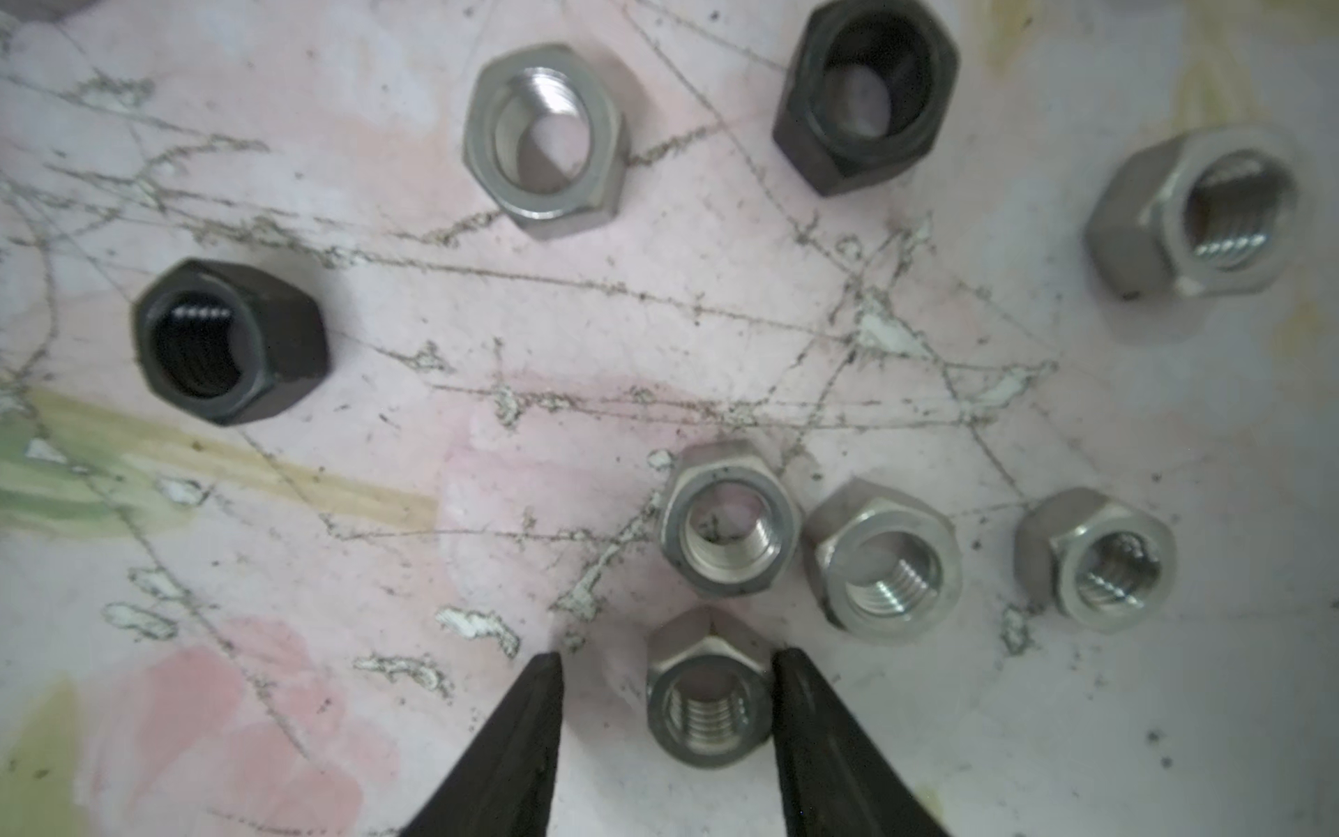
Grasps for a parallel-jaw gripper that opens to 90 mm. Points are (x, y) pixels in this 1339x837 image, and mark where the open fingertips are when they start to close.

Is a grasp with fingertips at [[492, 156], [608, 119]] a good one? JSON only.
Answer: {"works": false, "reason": "too_narrow"}

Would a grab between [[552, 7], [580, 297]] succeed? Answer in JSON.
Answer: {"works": true}

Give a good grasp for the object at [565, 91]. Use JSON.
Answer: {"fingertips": [[447, 243], [669, 68]]}

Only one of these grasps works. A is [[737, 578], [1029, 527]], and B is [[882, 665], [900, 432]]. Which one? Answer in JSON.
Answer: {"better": "B", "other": "blocked"}

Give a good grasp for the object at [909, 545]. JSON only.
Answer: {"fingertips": [[861, 682], [883, 412]]}

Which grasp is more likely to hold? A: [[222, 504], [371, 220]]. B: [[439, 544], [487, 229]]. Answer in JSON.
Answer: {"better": "A", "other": "misses"}

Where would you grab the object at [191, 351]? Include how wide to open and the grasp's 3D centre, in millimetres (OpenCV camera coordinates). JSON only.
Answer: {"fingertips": [[243, 192], [276, 480]], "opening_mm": 49, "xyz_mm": [-74, -12, 86]}

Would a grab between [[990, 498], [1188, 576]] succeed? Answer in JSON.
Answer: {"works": true}

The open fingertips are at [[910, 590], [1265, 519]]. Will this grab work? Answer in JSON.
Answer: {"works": false, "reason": "blocked"}

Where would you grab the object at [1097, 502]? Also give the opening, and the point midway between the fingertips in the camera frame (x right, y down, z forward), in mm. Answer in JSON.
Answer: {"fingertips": [[1020, 656], [1147, 442]], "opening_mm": 45, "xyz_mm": [81, 25, 90]}

